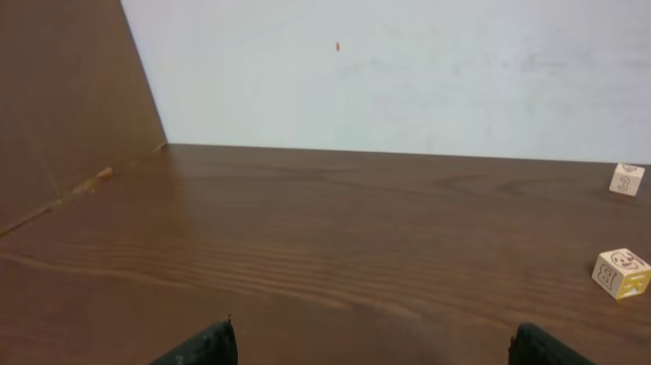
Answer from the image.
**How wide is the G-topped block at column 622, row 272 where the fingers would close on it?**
Maybe 1.9 inches.

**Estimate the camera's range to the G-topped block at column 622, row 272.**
Close to 12.4 inches.

